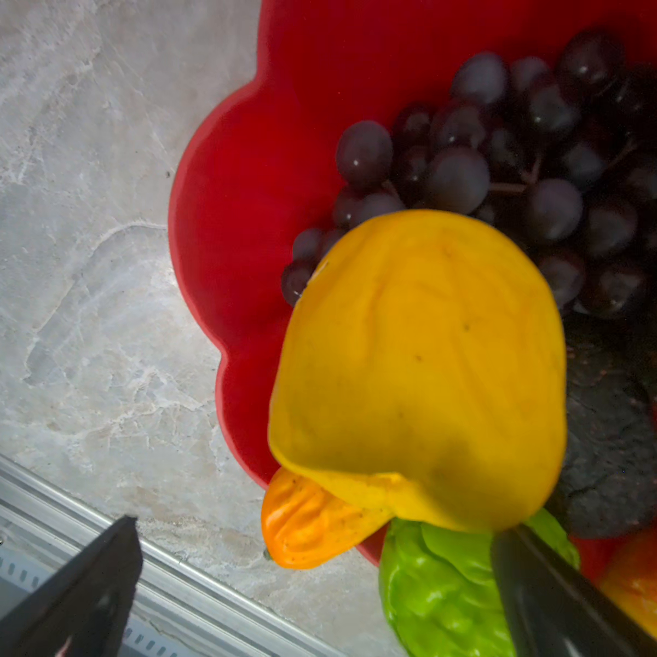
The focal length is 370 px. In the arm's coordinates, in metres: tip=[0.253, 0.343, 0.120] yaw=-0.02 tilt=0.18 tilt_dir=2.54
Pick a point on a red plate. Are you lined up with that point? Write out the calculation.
Red plate: at (241, 199)
Going straight down, the gripper lands at: (344, 355)
Error right in the image ≈ -0.037 m
Error up in the image ≈ 0.074 m
Image right, in the arm's axes = (cos(yaw), sin(yaw)) = (cos(-0.02), sin(-0.02)) = (1.000, -0.020)
Image up, in the arm's axes = (-sin(yaw), cos(yaw)) = (0.020, 1.000)
Move = error right · image right + error up · image up = -0.037 · (1.000, -0.020) + 0.074 · (0.020, 1.000) = (-0.036, 0.075) m
Target = tip + move = (0.253, 0.343) + (-0.036, 0.075) = (0.217, 0.418) m
Distance to move = √((-0.036)² + 0.075²) = 0.083 m
Lined up (within 0.02 m)? 0.083 ≥ 0.02, so no
